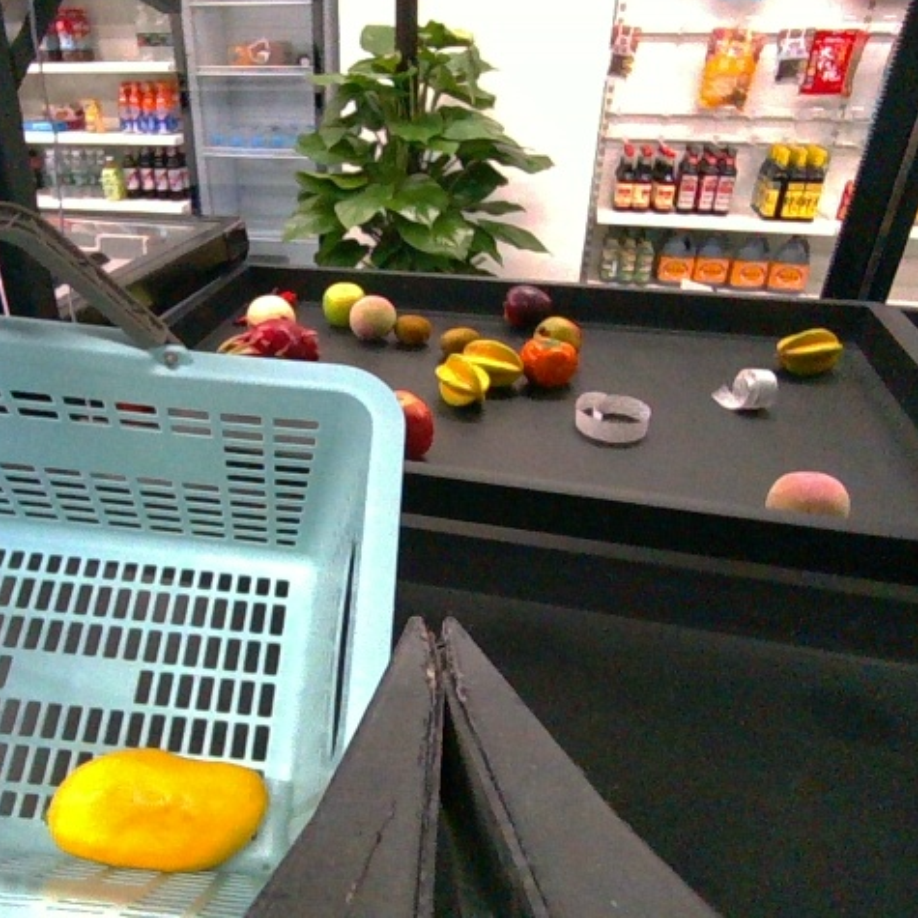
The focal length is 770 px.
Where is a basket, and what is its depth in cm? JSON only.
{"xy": [118, 549], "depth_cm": 55.8}
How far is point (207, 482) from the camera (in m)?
0.49
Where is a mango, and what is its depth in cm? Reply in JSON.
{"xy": [157, 808], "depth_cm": 43.4}
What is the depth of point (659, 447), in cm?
101.4
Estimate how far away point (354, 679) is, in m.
0.33
